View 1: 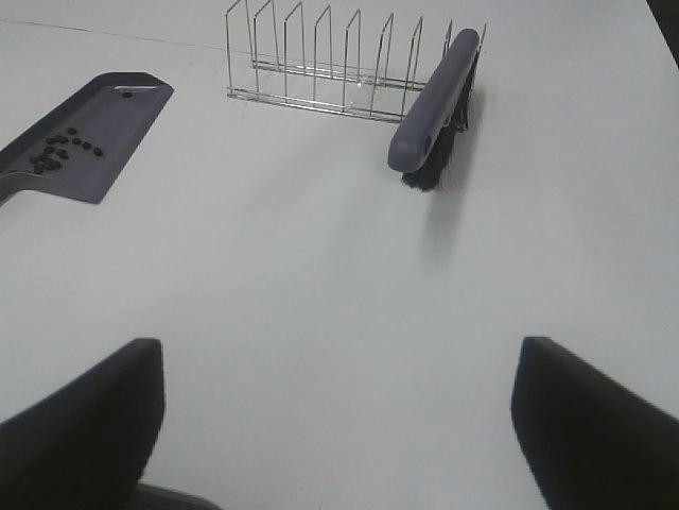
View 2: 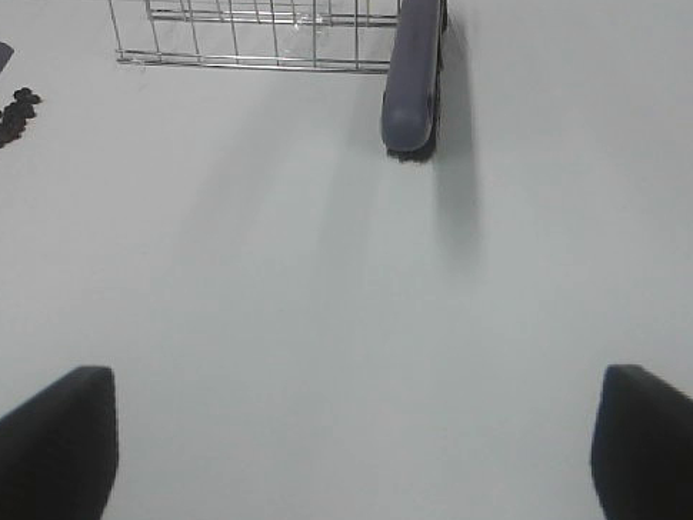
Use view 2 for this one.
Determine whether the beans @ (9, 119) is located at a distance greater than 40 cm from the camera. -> yes
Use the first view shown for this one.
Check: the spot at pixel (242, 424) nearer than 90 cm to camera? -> yes
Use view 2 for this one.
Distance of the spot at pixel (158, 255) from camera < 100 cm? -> yes
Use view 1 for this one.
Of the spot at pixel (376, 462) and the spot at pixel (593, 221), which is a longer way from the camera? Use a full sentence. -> Of the spot at pixel (376, 462) and the spot at pixel (593, 221), the camera is farther from the spot at pixel (593, 221).
